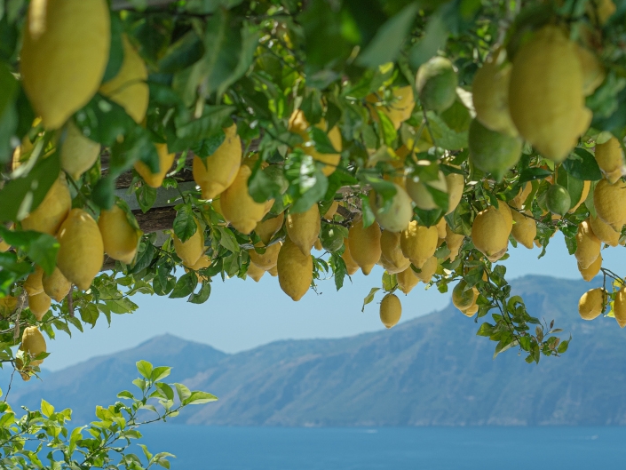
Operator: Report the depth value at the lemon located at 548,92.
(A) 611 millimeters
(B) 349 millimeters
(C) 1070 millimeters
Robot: C
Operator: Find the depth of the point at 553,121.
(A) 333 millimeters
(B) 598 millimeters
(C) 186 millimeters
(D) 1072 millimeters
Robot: D
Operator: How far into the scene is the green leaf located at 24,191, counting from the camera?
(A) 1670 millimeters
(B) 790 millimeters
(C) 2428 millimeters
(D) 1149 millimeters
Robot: D
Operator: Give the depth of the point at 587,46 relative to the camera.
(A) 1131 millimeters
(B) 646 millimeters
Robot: A
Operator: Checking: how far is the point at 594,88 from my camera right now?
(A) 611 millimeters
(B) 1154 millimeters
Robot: B
